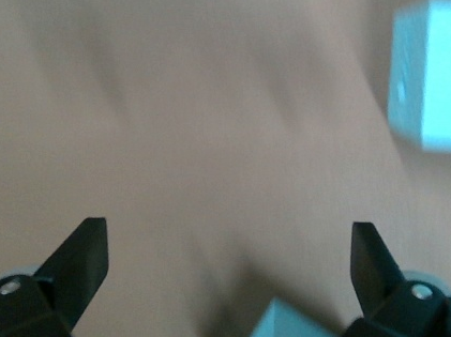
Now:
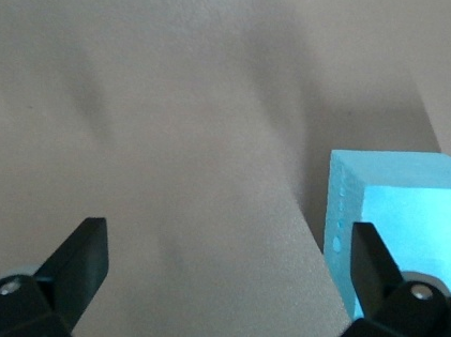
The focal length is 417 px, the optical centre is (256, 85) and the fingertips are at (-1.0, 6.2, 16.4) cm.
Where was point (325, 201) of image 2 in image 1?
[388, 65]
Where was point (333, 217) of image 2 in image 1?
[397, 73]
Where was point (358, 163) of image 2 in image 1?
[420, 9]
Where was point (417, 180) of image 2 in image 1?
out of view
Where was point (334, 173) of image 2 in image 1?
[397, 32]
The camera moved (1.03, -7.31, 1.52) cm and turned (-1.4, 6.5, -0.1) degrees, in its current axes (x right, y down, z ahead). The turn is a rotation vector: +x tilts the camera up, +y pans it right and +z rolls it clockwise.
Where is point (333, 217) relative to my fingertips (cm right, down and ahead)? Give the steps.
Match in image 1: (397, 73)
Lens distortion: small
Without the rotation = (397, 73) rotated by (1.4, -6.5, 0.1) degrees = (346, 64)
Disparity in y = 64 - 217 = -153 px
Pixels from centre = 64 - 85 = -21 px
Depth = (focal length × move down - pixels from centre × move ahead) / disparity = (417 × (-7.31) - (-21) × 1.52) / (-153) = (-3048.27 - (-31.92)) / (-153) = -3016.35 / (-153) = 19.7 cm
Right of the camera = (x - centre x) × depth / focal length = (333 - 256) × 19.7 / 417 = 3.6 cm
Down from the camera = (y - centre y) × depth / focal length = (217 - 85) × 19.7 / 417 = 6.2 cm
From the fingertips = (right, down, depth) - fingertips = (3.6, 6.2, 19.7) - (-1.0, 6.2, 16.4) = (4.6, 0.0, 3.3) cm
Between the fingers? no
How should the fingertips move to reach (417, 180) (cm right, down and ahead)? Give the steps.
Match in image 1: out of view, so can't triangulate
Depth by eye ≈ 16.9 cm
Right of the camera = (x - centre x) × depth / focal length = (417 - 256) × 16.9 / 417 = 6.5 cm
Down from the camera = (y - centre y) × depth / focal length = (180 - 85) × 16.9 / 417 = 3.9 cm
From the fingertips = (right, down, depth) - fingertips = (6.5, 3.9, 16.9) - (-1.0, 6.2, 16.4) = (7.5, -2.3, 0.5) cm
Between the fingers? no
